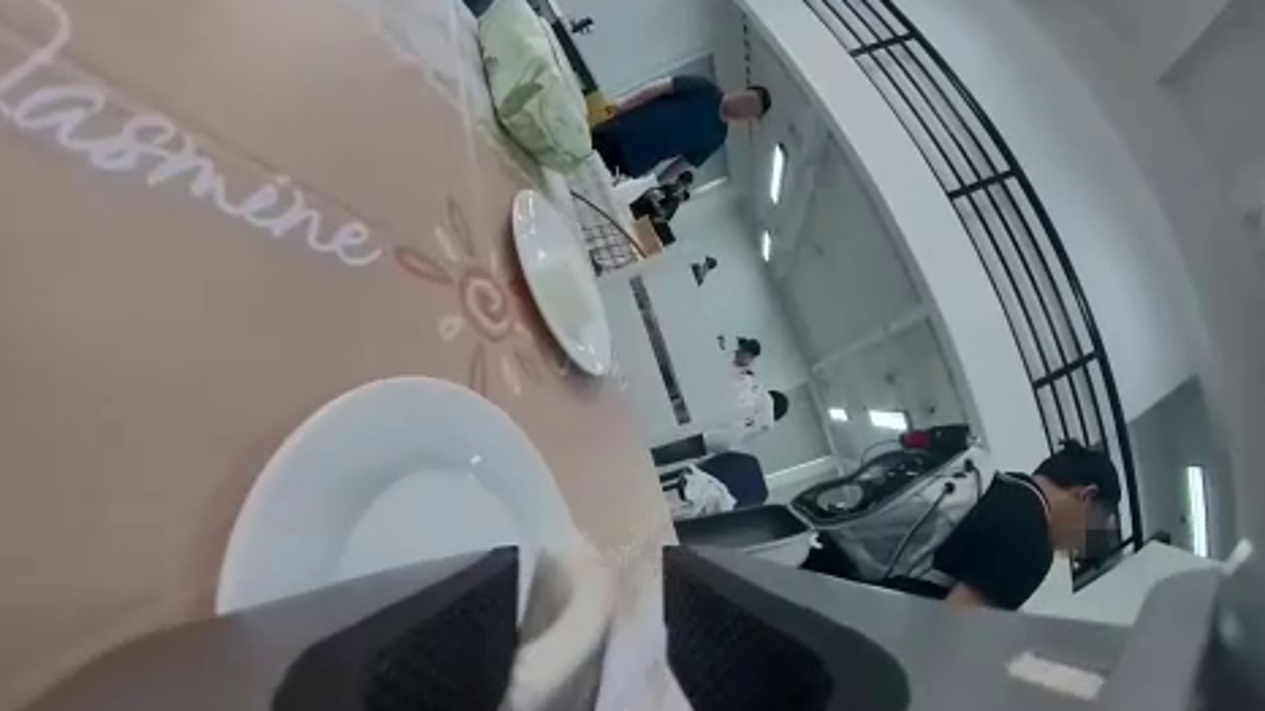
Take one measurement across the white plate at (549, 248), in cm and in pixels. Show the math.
Actual span ≈ 14.7 cm
Edges: (531, 191), (592, 374)
Span in the image = sqrt((592 - 531)^2 + (374 - 191)^2) = 193 px
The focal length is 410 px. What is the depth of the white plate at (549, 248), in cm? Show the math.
Distance = focal length * actual span / span in the image = 410 * 14.7 / 193 = 31.2 cm
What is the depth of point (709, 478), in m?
2.10
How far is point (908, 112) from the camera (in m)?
2.54
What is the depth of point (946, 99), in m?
2.43
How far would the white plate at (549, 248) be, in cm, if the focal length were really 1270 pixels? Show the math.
Distance = focal length * actual span / span in the image = 1270 * 14.7 / 193 = 96.7 cm
